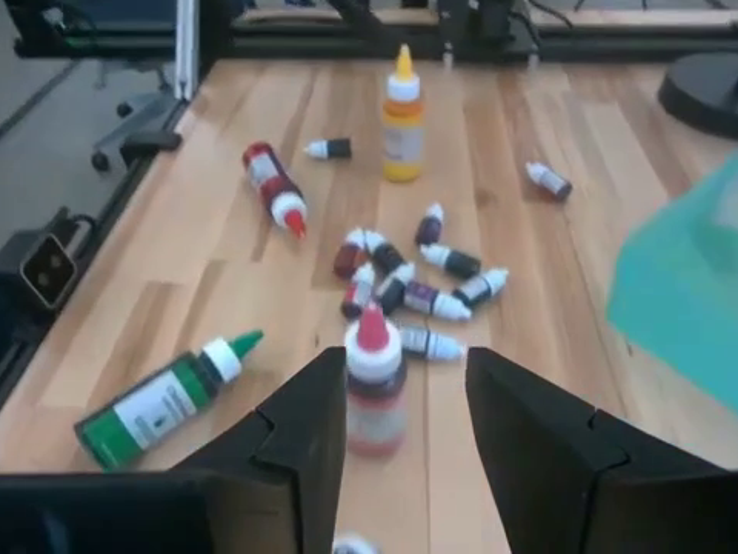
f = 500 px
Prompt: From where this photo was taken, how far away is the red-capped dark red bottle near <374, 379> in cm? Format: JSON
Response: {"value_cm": 23.4}

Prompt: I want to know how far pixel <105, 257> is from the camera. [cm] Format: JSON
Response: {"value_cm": 41.0}

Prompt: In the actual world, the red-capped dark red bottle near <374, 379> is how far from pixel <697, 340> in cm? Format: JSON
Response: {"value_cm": 21.0}

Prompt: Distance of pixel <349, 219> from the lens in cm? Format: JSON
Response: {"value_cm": 43.9}

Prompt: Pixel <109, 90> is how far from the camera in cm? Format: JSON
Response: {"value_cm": 233.3}

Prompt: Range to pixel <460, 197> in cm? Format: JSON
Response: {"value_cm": 45.9}

